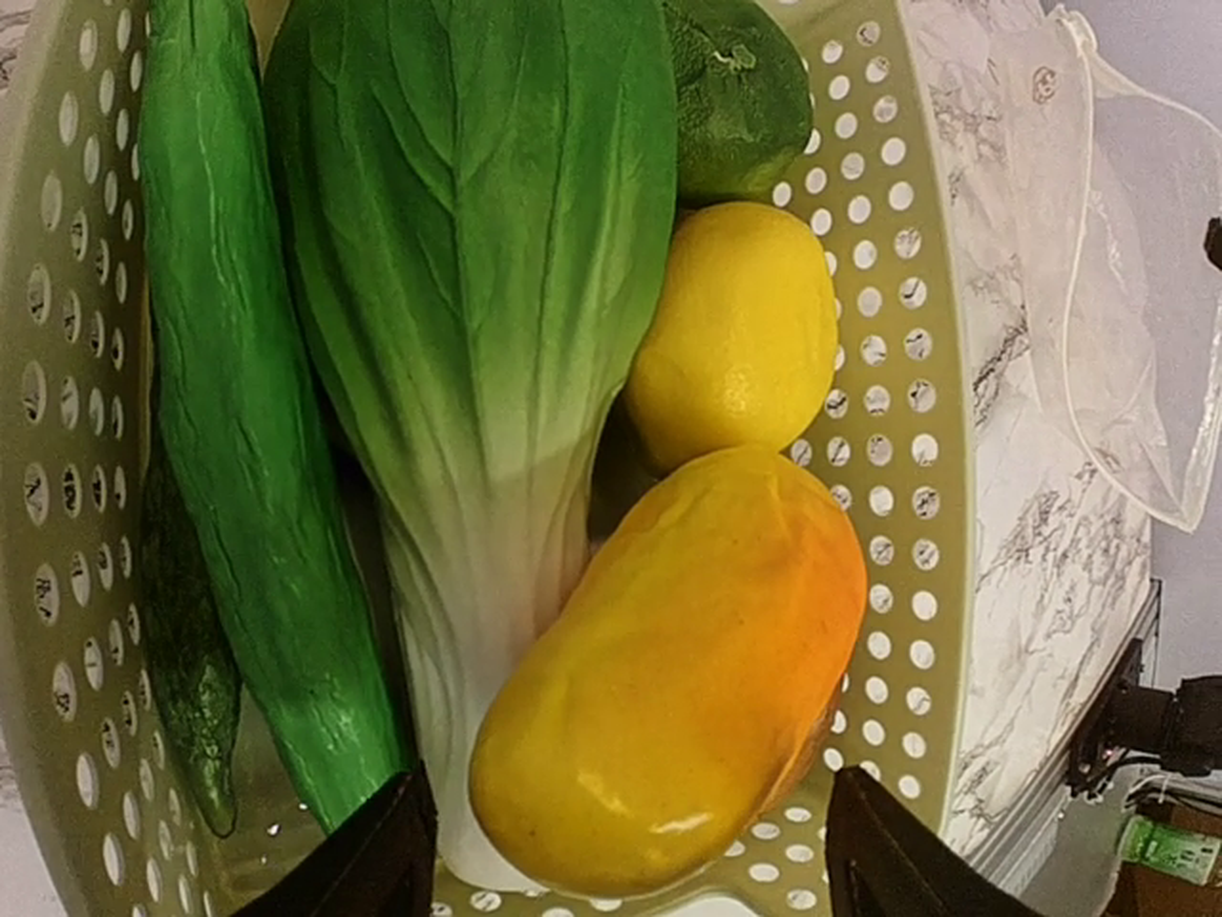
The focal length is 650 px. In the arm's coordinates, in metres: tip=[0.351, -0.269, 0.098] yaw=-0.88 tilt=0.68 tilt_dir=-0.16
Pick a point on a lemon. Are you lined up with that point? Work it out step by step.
Lemon: pixel (736, 358)
Spot straight below the gripper: (629, 806)
Error right in the picture ≈ 0.052 m
Error up in the picture ≈ 0.079 m
Picture right, in the arm's axes = (cos(yaw), sin(yaw)) = (cos(-0.88), sin(-0.88)) = (0.637, -0.771)
Picture up, in the arm's axes = (-sin(yaw), cos(yaw)) = (0.771, 0.637)
Move = error right × picture right + error up × picture up = 0.052 × (0.637, -0.771) + 0.079 × (0.771, 0.637) = (0.094, 0.010) m
Goal = tip + move = (0.351, -0.269) + (0.094, 0.010) = (0.445, -0.259) m
Distance to move = √(0.094² + 0.010²) = 0.095 m
Lined up (within 0.02 m)? 0.095 ≥ 0.02, so no
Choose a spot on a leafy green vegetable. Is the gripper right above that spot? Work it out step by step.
Leafy green vegetable: pixel (472, 153)
Spot straight below the gripper: (629, 806)
Error right in the picture ≈ -0.017 m
Error up in the picture ≈ 0.108 m
Picture right, in the arm's axes = (cos(yaw), sin(yaw)) = (cos(-0.88), sin(-0.88)) = (0.637, -0.771)
Picture up, in the arm's axes = (-sin(yaw), cos(yaw)) = (0.771, 0.637)
Move = error right × picture right + error up × picture up = -0.017 × (0.637, -0.771) + 0.108 × (0.771, 0.637) = (0.072, 0.082) m
Goal = tip + move = (0.351, -0.269) + (0.072, 0.082) = (0.423, -0.187) m
Distance to move = √(0.072² + 0.082²) = 0.109 m
Lined up (within 0.02 m)? 0.109 ≥ 0.02, so no
